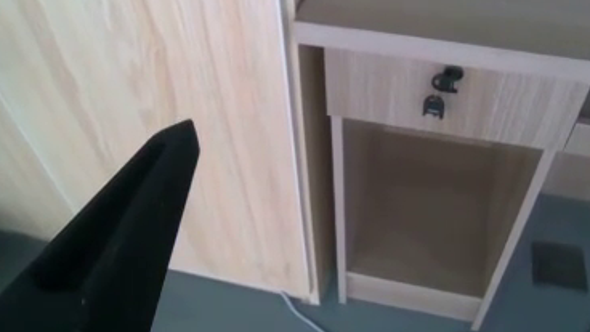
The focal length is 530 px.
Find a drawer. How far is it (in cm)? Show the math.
Position in the image: (509, 108)
Edge pixels: (328, 83), (576, 117)
Apparent size = sqrt((576 - 328)^2 + (117 - 83)^2) = 250 px
Actual size ≈ 28.1 cm
Distance from the camera = focal length * actual size / apparent size = 530 * 28.1 / 250 = 59.6 cm
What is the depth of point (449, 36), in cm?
54.6
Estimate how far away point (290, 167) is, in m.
0.729
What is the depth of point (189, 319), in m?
1.032
